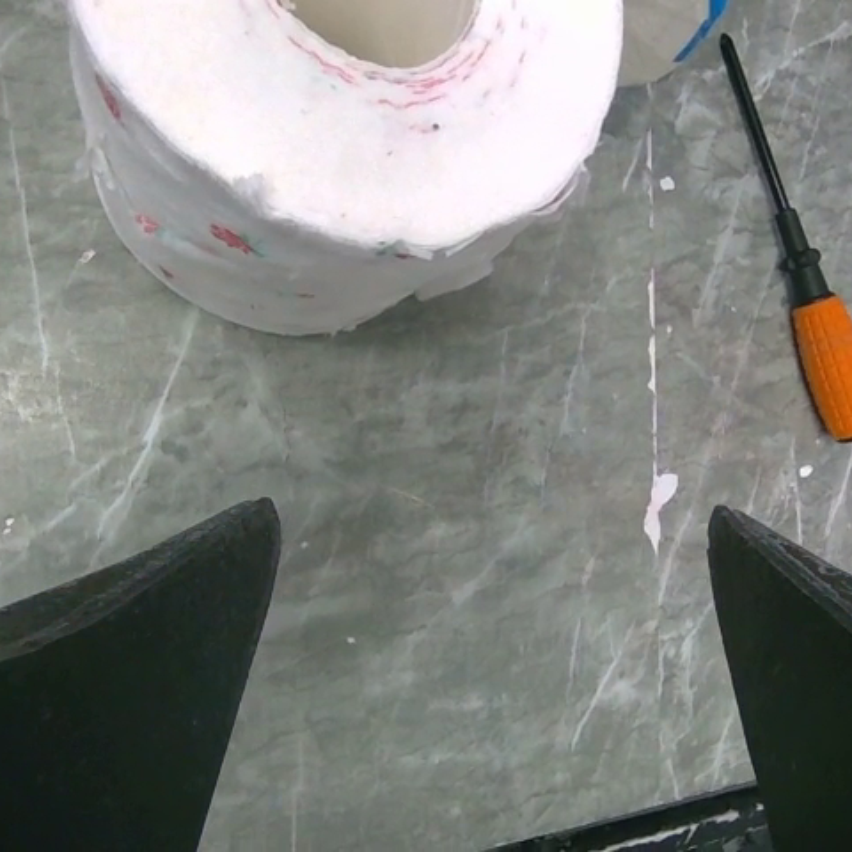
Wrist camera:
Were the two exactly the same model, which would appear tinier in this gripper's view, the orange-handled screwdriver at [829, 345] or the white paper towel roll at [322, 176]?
the orange-handled screwdriver
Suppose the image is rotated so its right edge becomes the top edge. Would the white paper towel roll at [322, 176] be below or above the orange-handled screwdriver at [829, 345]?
below
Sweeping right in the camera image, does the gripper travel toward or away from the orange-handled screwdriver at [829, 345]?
toward
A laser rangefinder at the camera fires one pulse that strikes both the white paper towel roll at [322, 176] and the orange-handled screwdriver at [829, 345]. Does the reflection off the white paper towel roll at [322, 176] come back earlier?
yes
